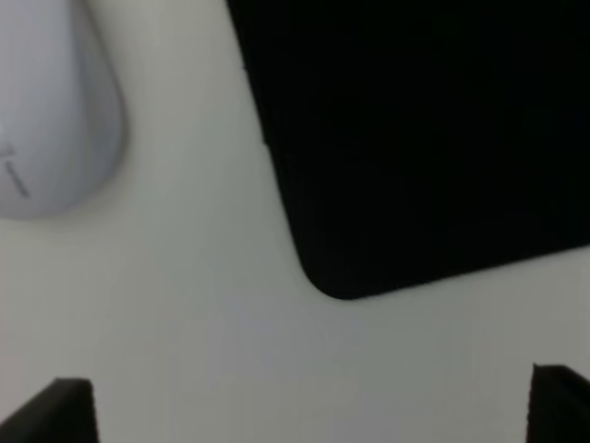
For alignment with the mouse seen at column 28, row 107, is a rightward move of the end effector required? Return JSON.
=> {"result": false}
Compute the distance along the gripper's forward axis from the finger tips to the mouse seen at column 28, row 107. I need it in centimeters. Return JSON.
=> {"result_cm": 8.8}
